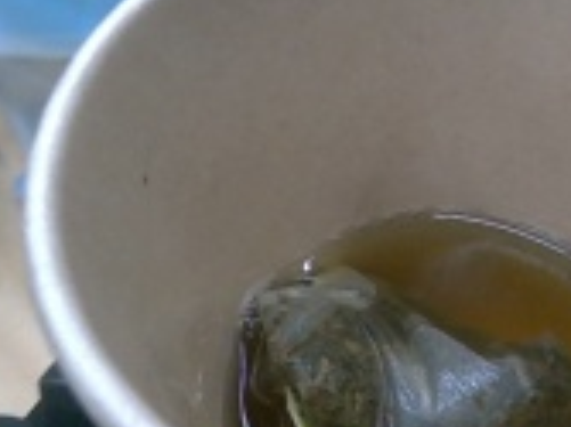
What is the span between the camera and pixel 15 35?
0.938ft

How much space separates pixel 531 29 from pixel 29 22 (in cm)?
21.8

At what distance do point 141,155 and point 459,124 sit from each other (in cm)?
6.0

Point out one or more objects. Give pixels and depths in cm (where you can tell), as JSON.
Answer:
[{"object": "cup", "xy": [521, 247], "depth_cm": 13.1}, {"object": "tea bag", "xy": [401, 394]}]

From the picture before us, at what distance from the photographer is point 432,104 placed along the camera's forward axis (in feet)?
0.400

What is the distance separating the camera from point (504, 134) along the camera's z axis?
0.123 m

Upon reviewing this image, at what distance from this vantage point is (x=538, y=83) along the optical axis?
0.112 meters

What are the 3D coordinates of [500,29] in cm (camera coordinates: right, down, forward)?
(3.2, -2.8, 10.8)

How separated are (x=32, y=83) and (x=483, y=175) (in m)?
0.255

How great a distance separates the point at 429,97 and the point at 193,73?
45 mm

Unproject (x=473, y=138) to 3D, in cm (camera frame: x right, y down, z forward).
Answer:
(3.3, -1.3, 12.6)

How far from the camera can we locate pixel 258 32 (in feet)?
0.315

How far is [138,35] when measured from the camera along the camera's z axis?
0.083m

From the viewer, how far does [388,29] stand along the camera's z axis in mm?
109

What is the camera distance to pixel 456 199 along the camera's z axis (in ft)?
0.450
